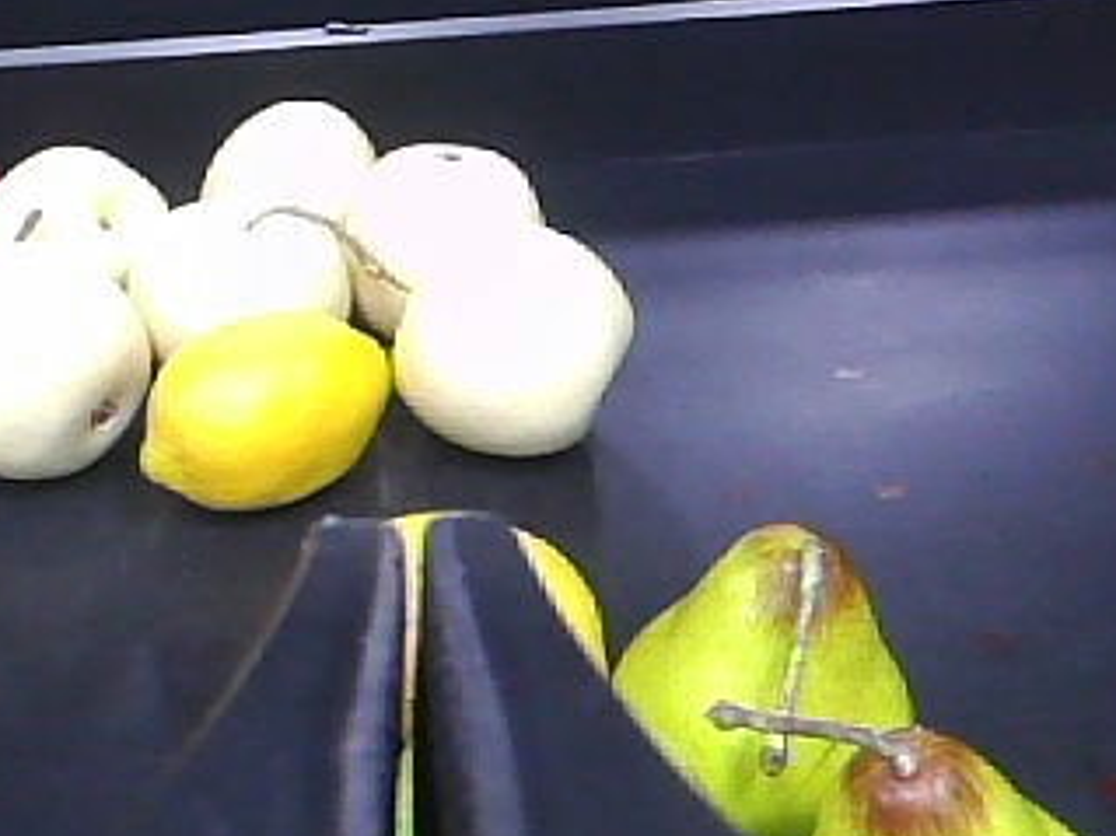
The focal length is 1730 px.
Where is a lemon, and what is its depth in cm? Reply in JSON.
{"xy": [267, 411], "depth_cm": 57.7}
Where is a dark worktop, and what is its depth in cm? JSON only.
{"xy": [967, 376], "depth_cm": 65.2}
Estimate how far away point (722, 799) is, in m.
0.412
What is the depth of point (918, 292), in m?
0.712
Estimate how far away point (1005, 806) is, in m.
0.359
